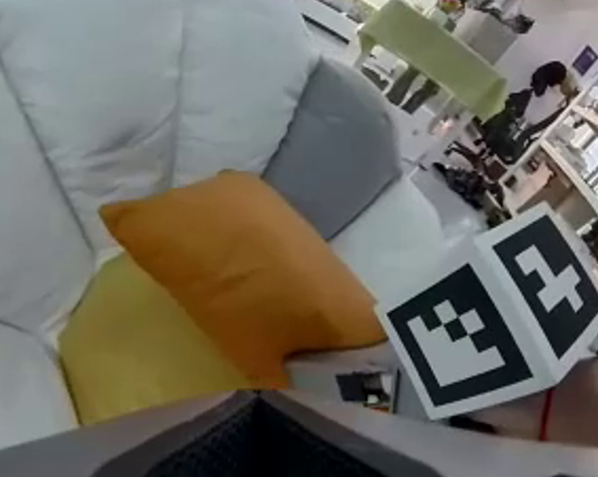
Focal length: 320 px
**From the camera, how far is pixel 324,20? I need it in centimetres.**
476.0 cm

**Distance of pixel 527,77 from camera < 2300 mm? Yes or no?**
no

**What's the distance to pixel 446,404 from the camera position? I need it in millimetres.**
130 mm

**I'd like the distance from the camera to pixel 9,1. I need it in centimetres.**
17.9 cm

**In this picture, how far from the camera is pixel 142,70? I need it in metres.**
0.302 m

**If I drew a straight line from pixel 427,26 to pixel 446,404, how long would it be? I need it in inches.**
80.0 in

